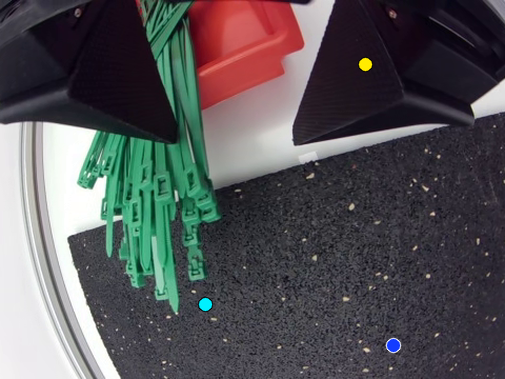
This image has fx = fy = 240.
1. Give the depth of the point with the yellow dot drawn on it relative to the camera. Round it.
~2 inches
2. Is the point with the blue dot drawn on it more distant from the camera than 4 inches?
yes
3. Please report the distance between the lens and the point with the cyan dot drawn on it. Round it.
~8 inches
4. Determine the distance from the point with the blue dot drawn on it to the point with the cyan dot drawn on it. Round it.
~7 inches
